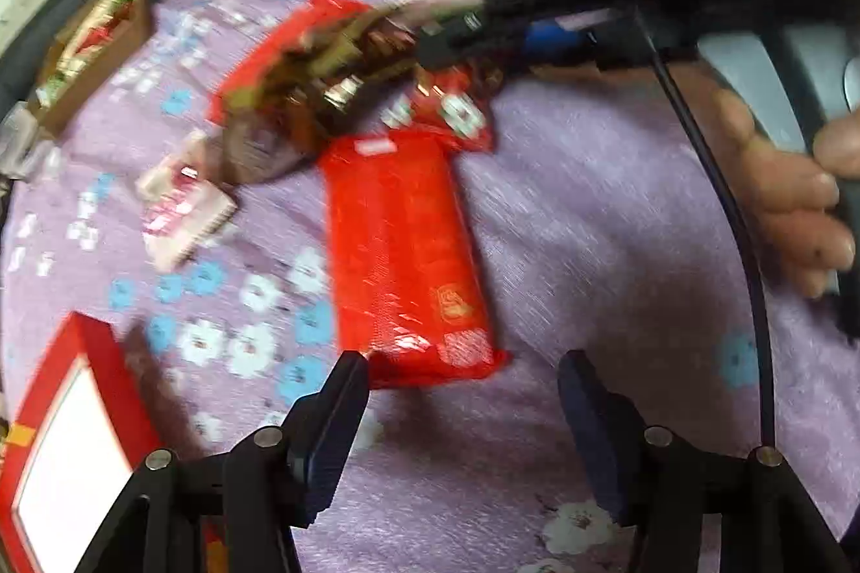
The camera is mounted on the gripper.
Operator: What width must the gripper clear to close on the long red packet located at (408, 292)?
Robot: ~5.1 centimetres
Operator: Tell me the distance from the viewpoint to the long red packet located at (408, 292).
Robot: ~13.5 centimetres
